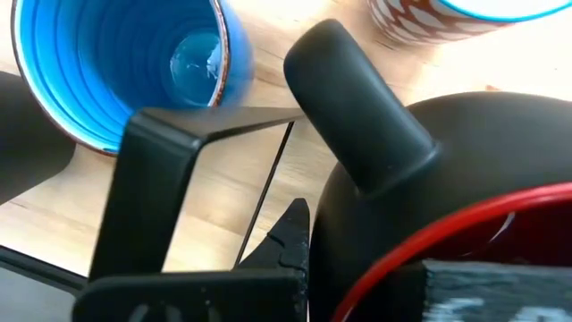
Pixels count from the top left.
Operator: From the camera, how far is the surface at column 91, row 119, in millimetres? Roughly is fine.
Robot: Close to 138 millimetres.
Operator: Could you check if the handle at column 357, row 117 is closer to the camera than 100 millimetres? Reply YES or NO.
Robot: YES.
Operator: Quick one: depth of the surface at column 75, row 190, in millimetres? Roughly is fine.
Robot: Maybe 245 millimetres.
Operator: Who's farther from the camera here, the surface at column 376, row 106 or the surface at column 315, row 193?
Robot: It would be the surface at column 315, row 193.
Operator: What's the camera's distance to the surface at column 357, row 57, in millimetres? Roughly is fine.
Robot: I'd estimate 68 millimetres.
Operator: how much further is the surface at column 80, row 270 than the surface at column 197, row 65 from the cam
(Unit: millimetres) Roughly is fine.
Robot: The gap is 50 millimetres.
